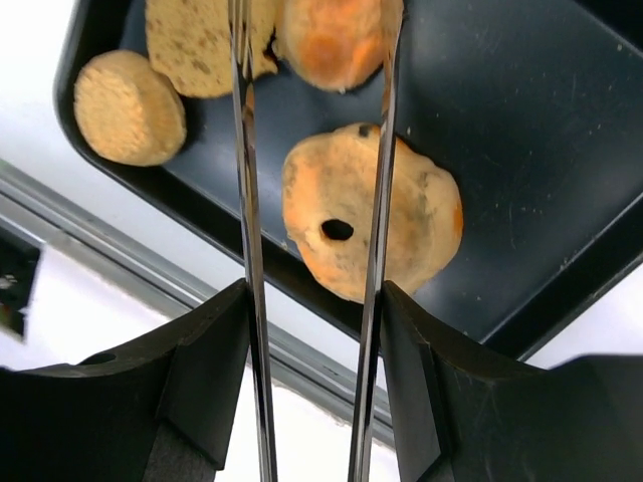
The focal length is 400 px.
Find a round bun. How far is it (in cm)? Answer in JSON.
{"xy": [128, 107], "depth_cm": 22.3}
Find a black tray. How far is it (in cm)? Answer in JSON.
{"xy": [520, 90], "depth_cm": 21.4}
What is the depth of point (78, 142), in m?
0.253
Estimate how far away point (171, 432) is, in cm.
7.6
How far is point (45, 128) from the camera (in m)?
0.282
